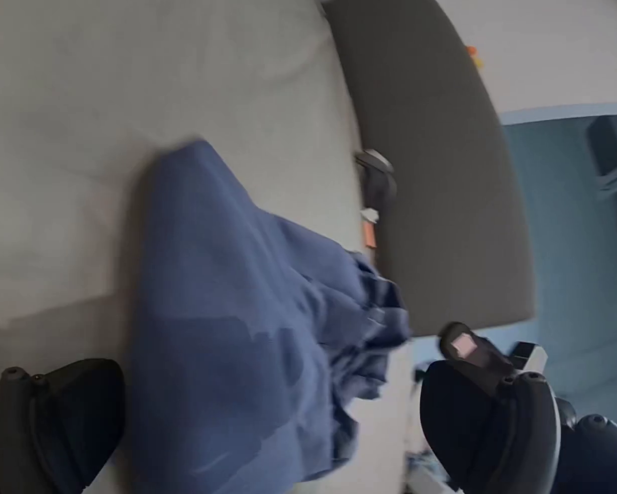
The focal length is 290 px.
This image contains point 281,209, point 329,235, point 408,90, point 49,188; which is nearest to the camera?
point 49,188

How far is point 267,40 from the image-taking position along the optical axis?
252 mm

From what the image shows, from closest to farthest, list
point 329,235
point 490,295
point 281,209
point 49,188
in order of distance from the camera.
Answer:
1. point 49,188
2. point 281,209
3. point 329,235
4. point 490,295

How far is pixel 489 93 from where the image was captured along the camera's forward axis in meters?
0.810

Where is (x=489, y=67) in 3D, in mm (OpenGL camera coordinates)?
(717, 660, -812)

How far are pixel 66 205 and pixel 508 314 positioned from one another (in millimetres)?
934

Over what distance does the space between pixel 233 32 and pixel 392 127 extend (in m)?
0.781

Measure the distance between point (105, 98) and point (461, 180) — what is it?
2.890 ft

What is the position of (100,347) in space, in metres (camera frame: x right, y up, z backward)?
(-0.072, -0.037, -0.079)

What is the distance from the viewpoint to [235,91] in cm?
17.9

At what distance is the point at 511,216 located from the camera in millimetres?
710

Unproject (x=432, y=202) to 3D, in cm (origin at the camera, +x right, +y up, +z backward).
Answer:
(36.7, 12.6, -79.2)

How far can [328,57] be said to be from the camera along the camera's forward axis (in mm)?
652

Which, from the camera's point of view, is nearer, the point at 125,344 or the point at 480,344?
the point at 125,344

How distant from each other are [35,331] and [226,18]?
0.801ft

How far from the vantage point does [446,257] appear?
76.5cm

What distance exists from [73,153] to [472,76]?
1.107 meters

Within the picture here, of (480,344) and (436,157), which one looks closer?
(480,344)

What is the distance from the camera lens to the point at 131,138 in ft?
0.313

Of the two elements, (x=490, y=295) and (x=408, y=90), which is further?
(x=408, y=90)

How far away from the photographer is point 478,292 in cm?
72.7

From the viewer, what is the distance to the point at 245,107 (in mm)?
192

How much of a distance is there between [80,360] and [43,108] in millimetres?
84
